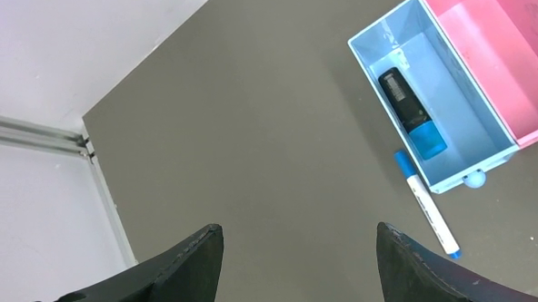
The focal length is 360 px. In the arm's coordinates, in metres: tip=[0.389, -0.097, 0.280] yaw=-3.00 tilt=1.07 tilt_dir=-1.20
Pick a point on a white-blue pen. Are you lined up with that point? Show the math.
White-blue pen: pixel (429, 208)
Spot straight below the gripper: (393, 238)
Gap right in the picture: about 0.039 m
Gap up in the picture: about 0.031 m
Picture right, in the arm's axes = (cos(yaw), sin(yaw)) = (cos(-3.00), sin(-3.00)) = (-0.990, -0.141)
Picture up, in the arm's axes = (-sin(yaw), cos(yaw)) = (0.141, -0.990)
Move = gap right * picture right + gap up * picture up = 0.039 * (-0.990, -0.141) + 0.031 * (0.141, -0.990) = (-0.034, -0.036) m
Goal = tip + move = (0.389, -0.097) + (-0.034, -0.036) = (0.355, -0.133) m
Length of the move = sqrt((-0.034)^2 + (-0.036)^2) = 0.050 m
Lined up (within 0.02 m)? 0.050 >= 0.02, so no
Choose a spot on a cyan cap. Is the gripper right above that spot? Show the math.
Cyan cap: pixel (427, 140)
Spot straight below the gripper: (393, 238)
Gap right in the picture: about 0.042 m
Gap up in the picture: about 0.097 m
Picture right, in the arm's axes = (cos(yaw), sin(yaw)) = (cos(-3.00), sin(-3.00)) = (-0.990, -0.141)
Picture up, in the arm's axes = (-sin(yaw), cos(yaw)) = (0.141, -0.990)
Move = gap right * picture right + gap up * picture up = 0.042 * (-0.990, -0.141) + 0.097 * (0.141, -0.990) = (-0.028, -0.102) m
Goal = tip + move = (0.389, -0.097) + (-0.028, -0.102) = (0.361, -0.199) m
Length of the move = sqrt((-0.028)^2 + (-0.102)^2) = 0.106 m
Lined up (within 0.02 m)? 0.106 >= 0.02, so no
